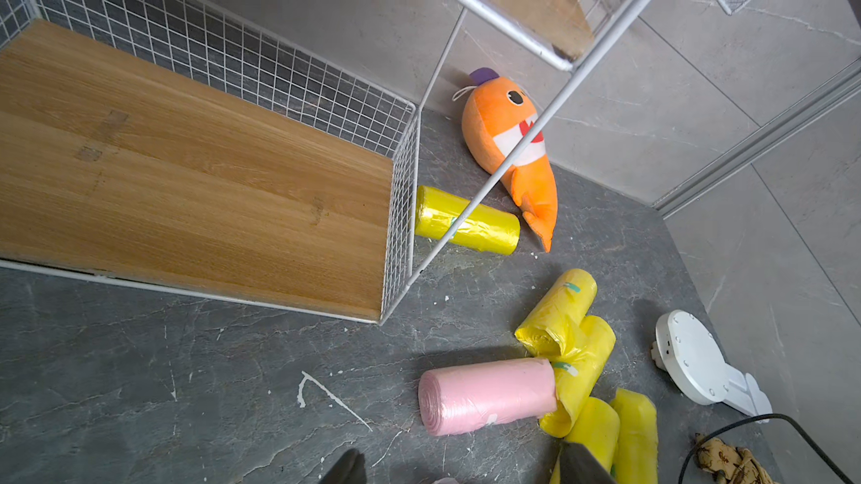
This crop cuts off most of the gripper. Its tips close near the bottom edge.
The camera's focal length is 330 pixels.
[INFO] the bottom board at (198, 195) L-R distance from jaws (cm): left 21
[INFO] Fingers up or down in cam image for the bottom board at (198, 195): up
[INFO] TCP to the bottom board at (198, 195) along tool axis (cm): 20
